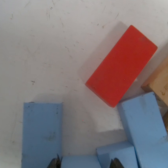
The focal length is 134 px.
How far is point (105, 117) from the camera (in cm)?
12.1
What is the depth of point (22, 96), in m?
0.117
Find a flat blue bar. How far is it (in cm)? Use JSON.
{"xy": [41, 137], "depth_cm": 10.2}
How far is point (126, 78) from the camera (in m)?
0.109
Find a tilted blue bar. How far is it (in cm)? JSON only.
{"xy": [147, 135], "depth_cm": 10.8}
